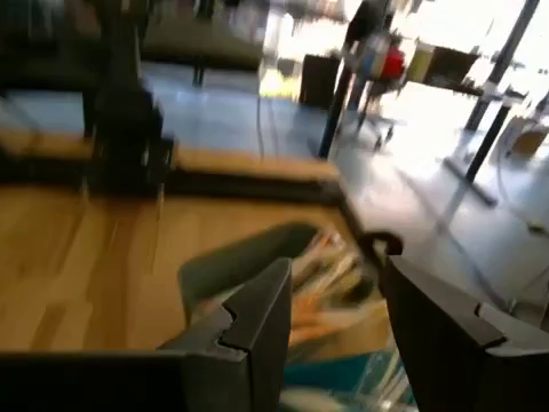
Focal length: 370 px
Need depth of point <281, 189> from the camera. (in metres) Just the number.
0.68

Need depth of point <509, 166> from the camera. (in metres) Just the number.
3.60

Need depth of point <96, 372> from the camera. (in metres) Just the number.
0.04

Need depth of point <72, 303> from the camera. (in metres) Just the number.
0.42

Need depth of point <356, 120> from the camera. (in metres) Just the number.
3.51

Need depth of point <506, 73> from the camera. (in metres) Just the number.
3.94

